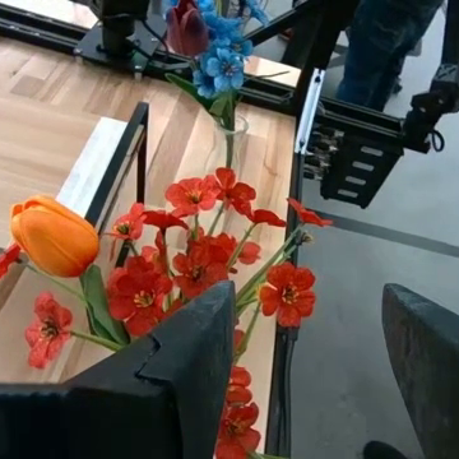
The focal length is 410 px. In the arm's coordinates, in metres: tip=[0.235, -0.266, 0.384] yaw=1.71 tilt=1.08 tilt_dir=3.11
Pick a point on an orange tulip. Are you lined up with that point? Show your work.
Orange tulip: at (54, 237)
Going straight down, the gripper lands: below the picture
Gap right in the picture ≈ -0.095 m
Gap up in the picture ≈ 0.068 m
Picture right, in the arm's axes = (cos(yaw), sin(yaw)) = (cos(1.71), sin(1.71)) = (-0.139, 0.990)
Picture up, in the arm's axes = (-sin(yaw), cos(yaw)) = (-0.990, -0.139)
Move = gap right * picture right + gap up * picture up = -0.095 * (-0.139, 0.990) + 0.068 * (-0.990, -0.139) = (-0.054, -0.104) m
Target = tip + move = (0.235, -0.266) + (-0.054, -0.104) = (0.181, -0.370) m
Distance to move = sqrt((-0.054)^2 + (-0.104)^2) = 0.117 m
Lined up (within 0.02 m)? 0.117 >= 0.02, so no
